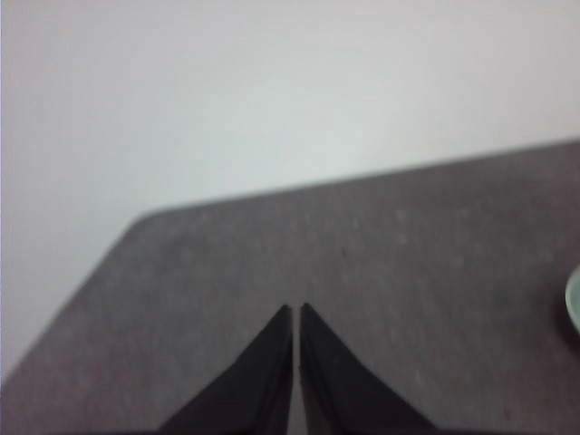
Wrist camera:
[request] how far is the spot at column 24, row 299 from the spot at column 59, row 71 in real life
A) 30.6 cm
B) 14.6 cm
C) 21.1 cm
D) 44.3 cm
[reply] D
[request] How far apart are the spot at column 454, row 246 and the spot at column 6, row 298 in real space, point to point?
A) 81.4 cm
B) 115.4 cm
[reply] A
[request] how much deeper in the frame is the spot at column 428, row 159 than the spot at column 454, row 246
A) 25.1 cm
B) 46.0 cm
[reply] A
